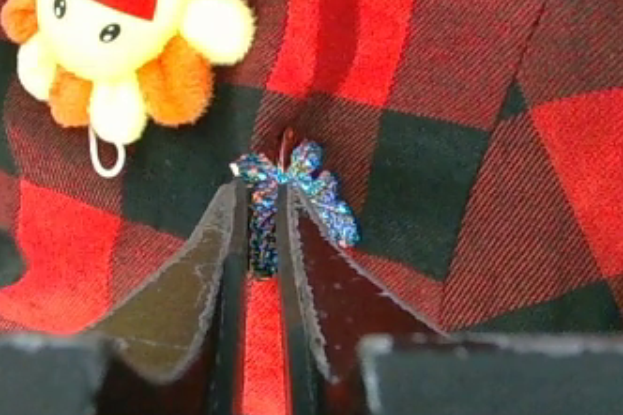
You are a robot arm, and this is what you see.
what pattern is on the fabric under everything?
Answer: It has a red and black plaid check pattern.
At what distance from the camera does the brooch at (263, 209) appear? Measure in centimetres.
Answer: ~14.1 centimeters
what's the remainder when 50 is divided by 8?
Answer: 2
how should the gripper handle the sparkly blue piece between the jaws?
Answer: Close slowly with light force so the shiny decoration doesn't get scratched or bent.
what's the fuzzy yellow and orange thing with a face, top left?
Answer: a small plush toy
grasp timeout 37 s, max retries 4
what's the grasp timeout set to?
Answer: 37 s
